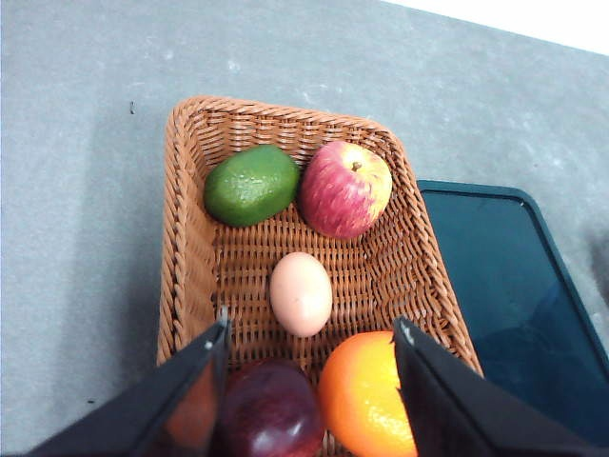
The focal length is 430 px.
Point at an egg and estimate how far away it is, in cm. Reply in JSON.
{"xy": [301, 288], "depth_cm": 29.3}
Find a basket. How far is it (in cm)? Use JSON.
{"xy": [387, 273], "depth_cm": 34.9}
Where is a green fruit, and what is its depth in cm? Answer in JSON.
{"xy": [252, 185], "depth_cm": 30.9}
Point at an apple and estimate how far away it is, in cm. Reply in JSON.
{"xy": [345, 188], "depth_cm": 31.7}
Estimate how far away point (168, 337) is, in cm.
23.4
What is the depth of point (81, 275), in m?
0.301
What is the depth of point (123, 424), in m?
0.075
